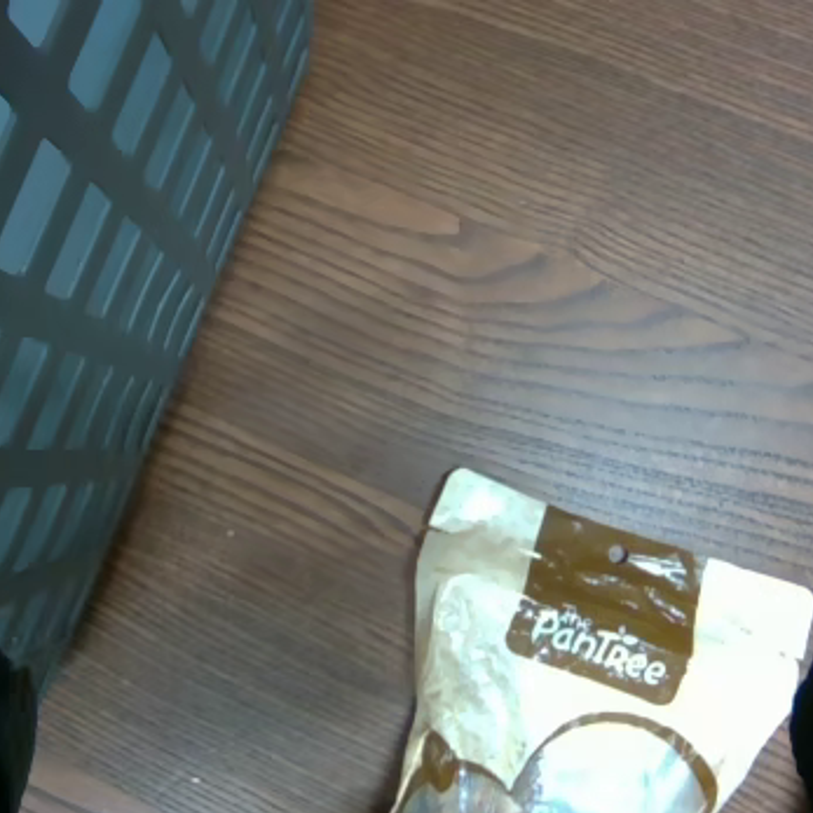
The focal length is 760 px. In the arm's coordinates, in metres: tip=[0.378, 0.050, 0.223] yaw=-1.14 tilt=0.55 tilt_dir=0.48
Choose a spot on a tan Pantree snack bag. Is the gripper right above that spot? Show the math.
Tan Pantree snack bag: at (607, 657)
Going straight down, the gripper lands at: (403, 556)
Error right in the image ~ 0.081 m
Error up in the image ~ -0.037 m
Image right, in the arm's axes = (cos(yaw), sin(yaw)) = (cos(-1.14), sin(-1.14)) = (0.418, -0.909)
Image up, in the arm's axes = (-sin(yaw), cos(yaw)) = (0.909, 0.418)
Move = error right * image right + error up * image up = 0.081 * (0.418, -0.909) + (-0.037) * (0.909, 0.418) = (0.000, -0.089) m
Target = tip + move = (0.378, 0.050) + (0.000, -0.089) = (0.378, -0.039) m
Length of the move = sqrt(0.000**2 + (-0.089)**2) = 0.089 m
Lined up (within 0.02 m)? 0.089 >= 0.02, so no
